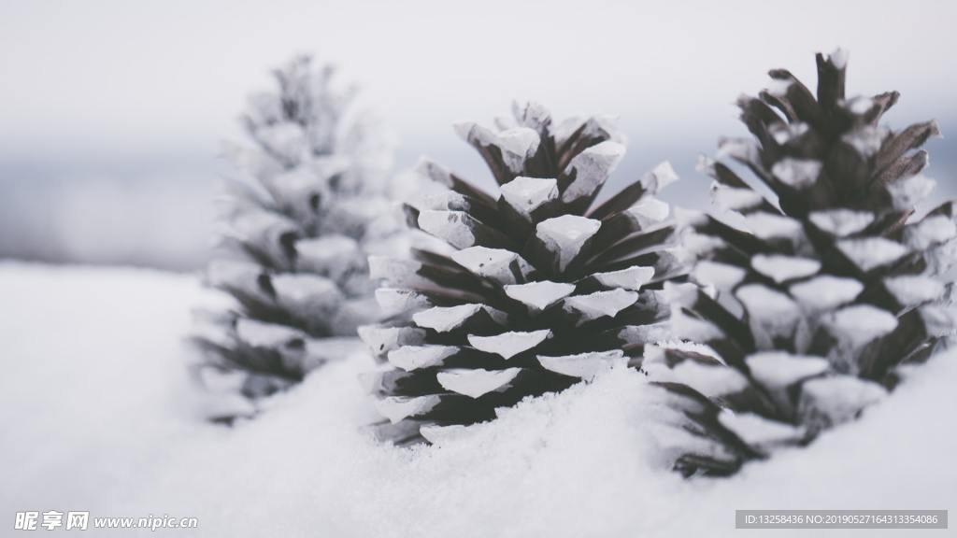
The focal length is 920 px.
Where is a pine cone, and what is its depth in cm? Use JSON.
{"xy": [295, 237], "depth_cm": 22.5}
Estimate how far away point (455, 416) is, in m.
0.17
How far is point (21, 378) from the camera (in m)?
0.24
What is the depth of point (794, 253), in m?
0.14
